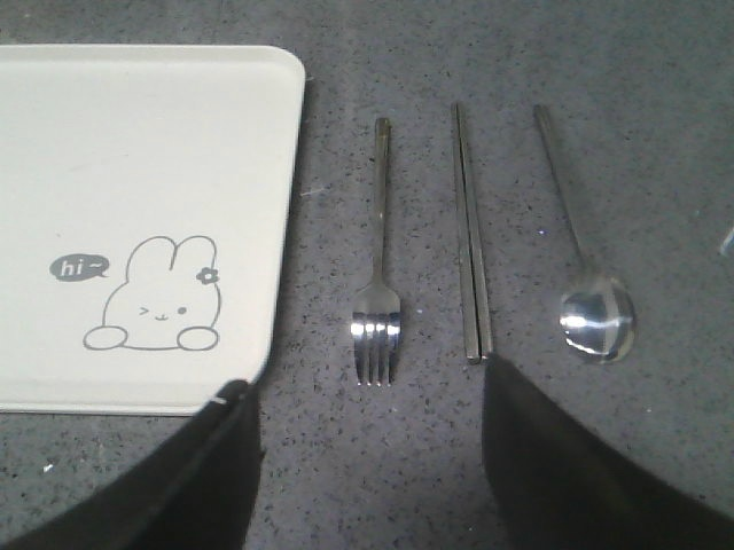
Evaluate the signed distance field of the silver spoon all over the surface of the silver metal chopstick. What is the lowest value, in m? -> ~0.036 m.
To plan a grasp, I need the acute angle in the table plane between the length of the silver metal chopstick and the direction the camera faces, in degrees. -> ~4°.
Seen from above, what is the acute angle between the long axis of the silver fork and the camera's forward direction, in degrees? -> ~3°.
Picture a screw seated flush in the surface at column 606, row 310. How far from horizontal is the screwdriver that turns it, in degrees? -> ~90°.
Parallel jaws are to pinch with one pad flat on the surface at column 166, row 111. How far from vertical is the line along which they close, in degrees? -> ~1°.
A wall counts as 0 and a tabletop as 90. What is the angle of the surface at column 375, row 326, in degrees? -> ~86°.
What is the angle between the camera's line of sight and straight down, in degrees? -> ~33°.
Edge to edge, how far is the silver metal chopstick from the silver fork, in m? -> ~0.032 m.
